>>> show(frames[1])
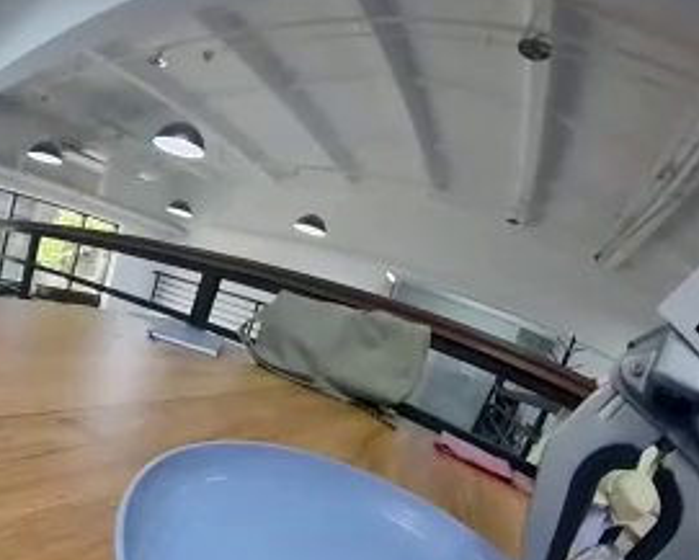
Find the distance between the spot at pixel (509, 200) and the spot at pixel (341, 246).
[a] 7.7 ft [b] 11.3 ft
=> a
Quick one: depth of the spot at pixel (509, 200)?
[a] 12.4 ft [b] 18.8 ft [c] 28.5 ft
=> b
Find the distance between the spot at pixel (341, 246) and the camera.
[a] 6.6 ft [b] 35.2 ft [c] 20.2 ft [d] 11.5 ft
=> c
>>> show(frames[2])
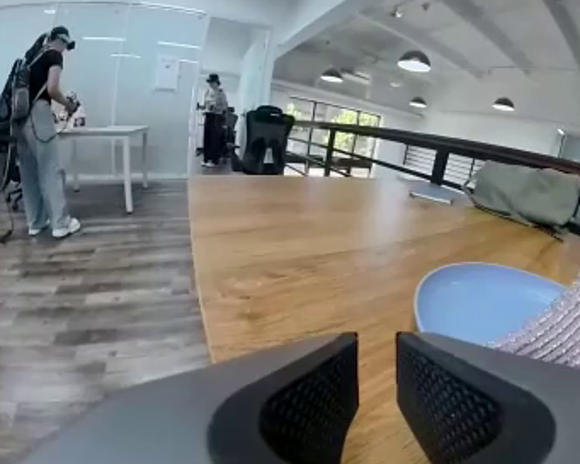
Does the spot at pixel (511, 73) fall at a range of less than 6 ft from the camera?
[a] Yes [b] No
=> b
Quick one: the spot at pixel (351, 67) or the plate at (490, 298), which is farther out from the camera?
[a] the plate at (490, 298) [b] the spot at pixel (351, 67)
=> b
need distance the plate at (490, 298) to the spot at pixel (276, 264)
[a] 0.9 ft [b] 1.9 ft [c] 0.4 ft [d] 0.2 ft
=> a
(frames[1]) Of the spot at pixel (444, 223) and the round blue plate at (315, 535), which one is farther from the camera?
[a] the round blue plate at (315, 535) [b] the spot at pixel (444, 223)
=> b
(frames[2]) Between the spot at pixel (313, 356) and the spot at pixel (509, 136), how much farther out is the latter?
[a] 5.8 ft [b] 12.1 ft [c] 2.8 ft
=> b
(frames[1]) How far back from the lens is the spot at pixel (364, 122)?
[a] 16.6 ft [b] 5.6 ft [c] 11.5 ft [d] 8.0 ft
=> a
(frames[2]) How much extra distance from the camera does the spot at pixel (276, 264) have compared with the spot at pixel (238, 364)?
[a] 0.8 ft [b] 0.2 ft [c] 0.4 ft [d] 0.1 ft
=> a
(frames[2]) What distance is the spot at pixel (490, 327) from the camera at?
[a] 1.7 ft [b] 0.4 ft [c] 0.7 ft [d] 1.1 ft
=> c
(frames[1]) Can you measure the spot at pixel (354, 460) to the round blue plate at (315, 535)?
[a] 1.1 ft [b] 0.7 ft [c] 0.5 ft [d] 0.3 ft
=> b
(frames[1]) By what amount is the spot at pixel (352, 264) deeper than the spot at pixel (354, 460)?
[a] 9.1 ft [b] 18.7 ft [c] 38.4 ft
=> b
